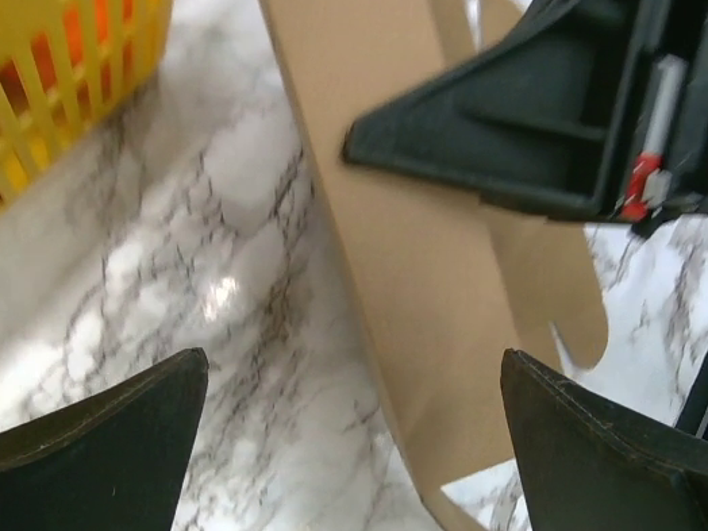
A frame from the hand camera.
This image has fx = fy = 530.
Ignoring the half of the frame that the part of the basket at x=43, y=43 is in, which half remains to look at, right or left?
1. left 2. right
Answer: 2.
To move the basket at x=43, y=43 farther from the frame's centre, would a right or left pan of the camera help?
1. left 2. right
Answer: 2.
